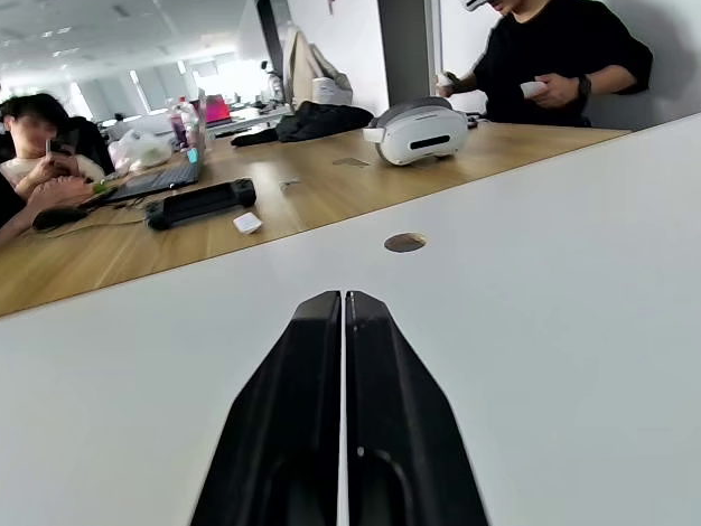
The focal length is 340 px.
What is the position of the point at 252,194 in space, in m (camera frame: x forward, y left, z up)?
(0.672, 0.190, 0.133)

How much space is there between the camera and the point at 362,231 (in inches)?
19.27

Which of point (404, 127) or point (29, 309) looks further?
point (404, 127)

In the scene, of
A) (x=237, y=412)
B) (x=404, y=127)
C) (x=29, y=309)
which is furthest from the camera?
(x=404, y=127)

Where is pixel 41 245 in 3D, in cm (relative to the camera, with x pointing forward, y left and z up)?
(68.7, 61.8, 3.4)

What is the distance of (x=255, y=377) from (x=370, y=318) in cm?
2.8

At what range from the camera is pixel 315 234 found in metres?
0.51

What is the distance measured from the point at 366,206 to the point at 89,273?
44.4 centimetres

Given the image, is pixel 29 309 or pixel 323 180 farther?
pixel 323 180

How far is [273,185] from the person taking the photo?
0.82 metres

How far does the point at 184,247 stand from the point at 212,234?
0.168 feet

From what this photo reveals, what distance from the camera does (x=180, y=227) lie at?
0.64 metres

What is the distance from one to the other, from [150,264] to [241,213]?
7.80 inches

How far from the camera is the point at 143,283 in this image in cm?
45.6

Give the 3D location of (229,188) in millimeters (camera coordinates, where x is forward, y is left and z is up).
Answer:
(692, 242, 147)

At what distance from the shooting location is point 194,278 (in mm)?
444

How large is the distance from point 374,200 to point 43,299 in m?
0.51

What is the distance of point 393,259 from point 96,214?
0.81 metres

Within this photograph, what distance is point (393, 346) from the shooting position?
67 millimetres

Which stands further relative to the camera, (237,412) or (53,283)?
(53,283)

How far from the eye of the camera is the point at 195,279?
17.36 inches

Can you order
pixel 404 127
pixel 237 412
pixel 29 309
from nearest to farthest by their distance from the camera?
pixel 237 412
pixel 29 309
pixel 404 127

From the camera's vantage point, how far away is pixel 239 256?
482 mm
